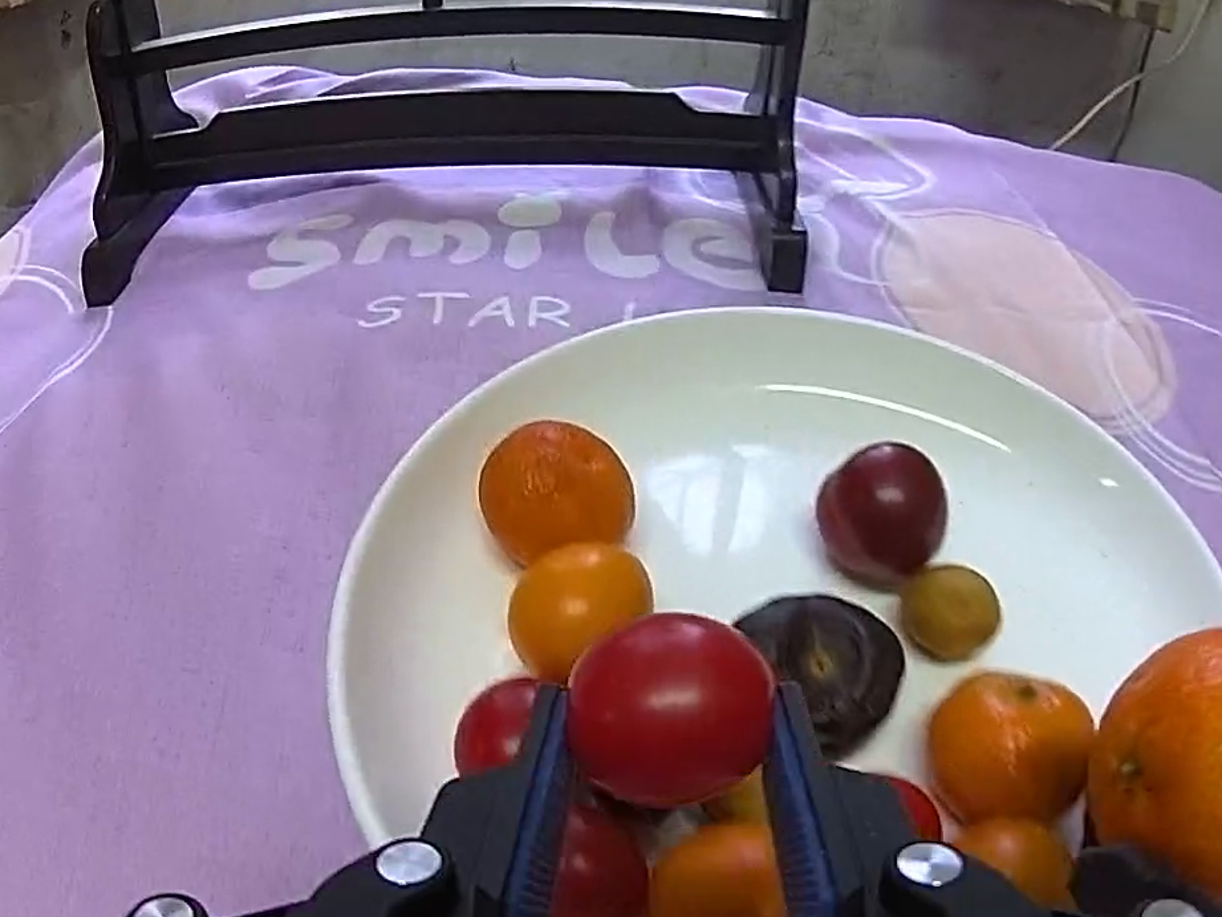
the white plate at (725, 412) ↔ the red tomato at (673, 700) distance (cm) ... 17.7
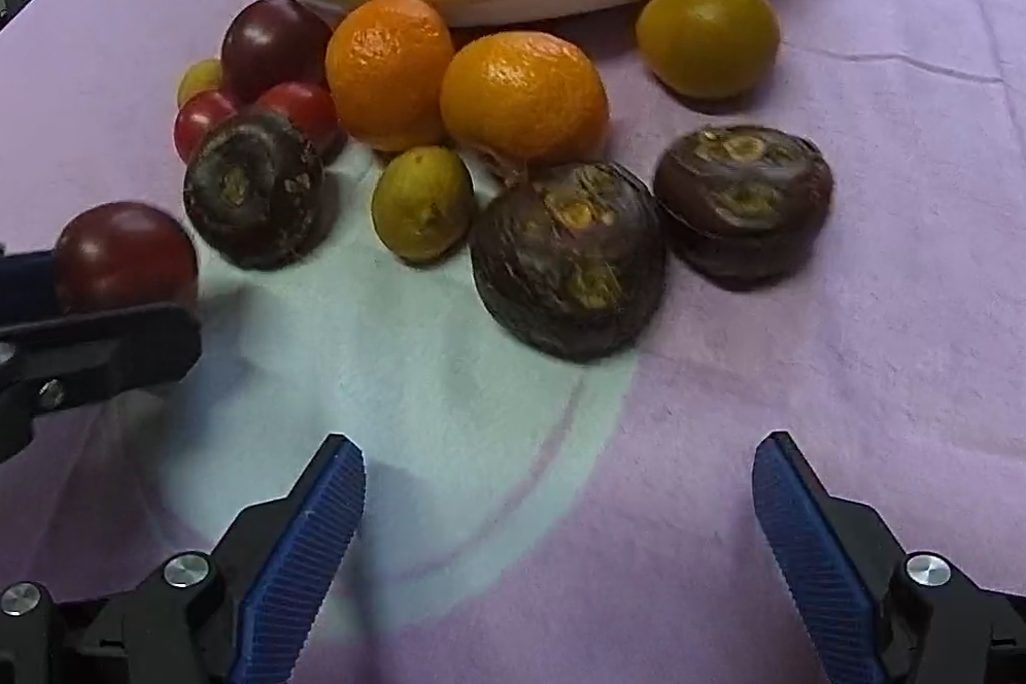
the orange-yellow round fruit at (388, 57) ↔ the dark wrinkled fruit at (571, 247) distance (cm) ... 7.6
